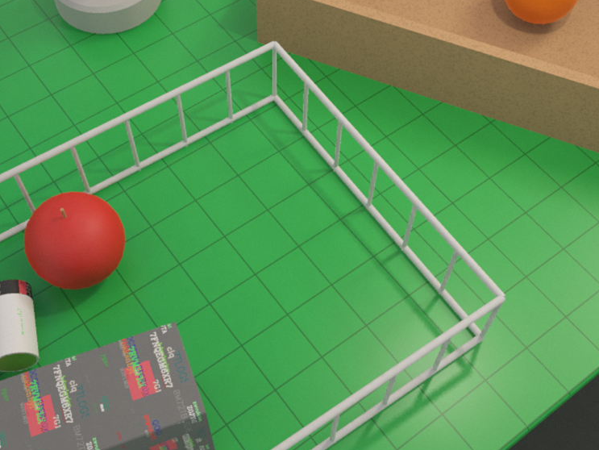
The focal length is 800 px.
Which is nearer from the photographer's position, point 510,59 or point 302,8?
point 510,59

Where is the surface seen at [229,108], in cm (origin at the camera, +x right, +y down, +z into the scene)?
(-6.2, -10.3, 70.7)

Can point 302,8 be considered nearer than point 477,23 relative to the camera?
Yes

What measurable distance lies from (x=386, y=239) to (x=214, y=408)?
0.20 metres

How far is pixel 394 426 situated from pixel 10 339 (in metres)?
0.28

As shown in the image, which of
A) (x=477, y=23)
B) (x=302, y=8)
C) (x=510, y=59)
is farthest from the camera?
(x=477, y=23)

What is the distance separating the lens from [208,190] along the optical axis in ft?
2.25

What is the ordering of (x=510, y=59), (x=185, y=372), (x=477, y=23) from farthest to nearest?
1. (x=477, y=23)
2. (x=510, y=59)
3. (x=185, y=372)

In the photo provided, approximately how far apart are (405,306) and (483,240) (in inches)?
3.62

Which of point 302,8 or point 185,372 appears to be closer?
point 185,372

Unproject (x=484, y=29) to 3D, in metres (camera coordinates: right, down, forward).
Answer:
(0.182, -0.192, 0.788)

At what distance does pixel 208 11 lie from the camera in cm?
79.7

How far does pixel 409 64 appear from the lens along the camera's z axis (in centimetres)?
72.0

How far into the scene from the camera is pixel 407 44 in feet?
2.30

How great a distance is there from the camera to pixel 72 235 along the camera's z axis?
1.916ft

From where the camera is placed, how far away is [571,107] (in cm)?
68.6

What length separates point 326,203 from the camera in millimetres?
683

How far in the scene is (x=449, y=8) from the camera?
80.2 cm

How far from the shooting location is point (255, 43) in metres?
0.78

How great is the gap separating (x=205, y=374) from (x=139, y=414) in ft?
0.39

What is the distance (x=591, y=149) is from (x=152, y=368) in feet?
1.45

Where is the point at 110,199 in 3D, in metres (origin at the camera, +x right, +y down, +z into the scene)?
(-0.160, -0.022, 0.680)

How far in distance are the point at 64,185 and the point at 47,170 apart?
23 millimetres
